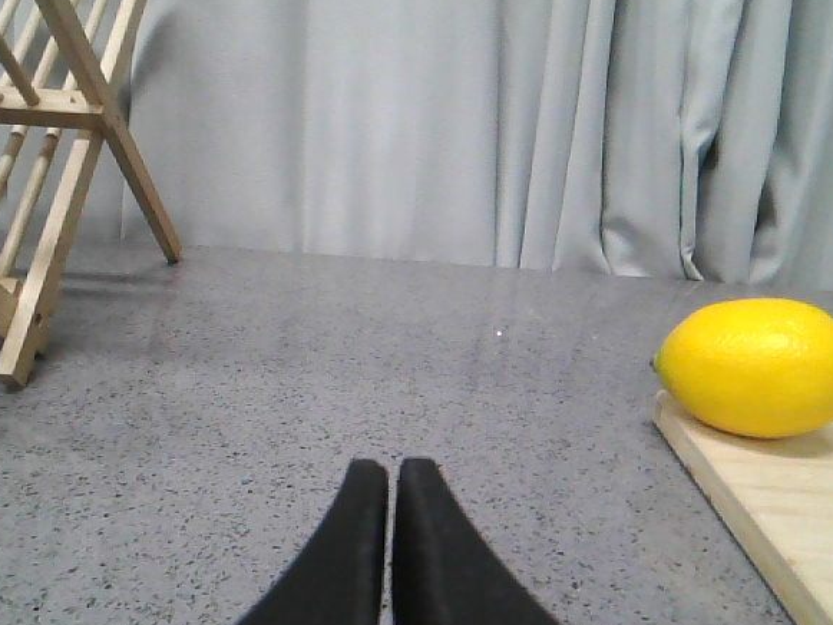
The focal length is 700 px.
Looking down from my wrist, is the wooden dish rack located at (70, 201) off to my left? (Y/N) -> Y
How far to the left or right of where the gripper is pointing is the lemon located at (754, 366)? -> right 166 mm
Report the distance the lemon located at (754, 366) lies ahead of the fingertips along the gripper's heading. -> 192 mm
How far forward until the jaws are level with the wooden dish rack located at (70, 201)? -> 330 mm
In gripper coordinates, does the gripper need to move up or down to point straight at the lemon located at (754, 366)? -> down
